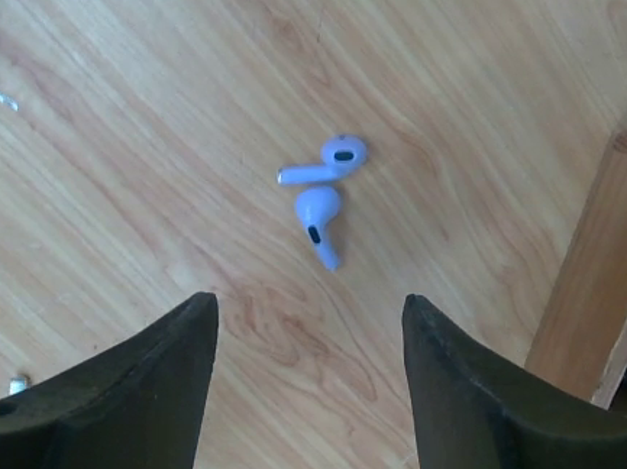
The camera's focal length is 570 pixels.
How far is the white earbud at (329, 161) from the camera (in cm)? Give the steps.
Real span: about 3.2 cm
Endpoints: (283, 185), (363, 144)
Span in pixels = sqrt((363 - 283)^2 + (185 - 144)^2) = 90 px
Distance from the camera = focal length * real span / span in pixels = 570 * 3.2 / 90 = 20.3 cm
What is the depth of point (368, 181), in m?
0.206
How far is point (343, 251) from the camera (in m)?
0.215
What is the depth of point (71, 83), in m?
0.193
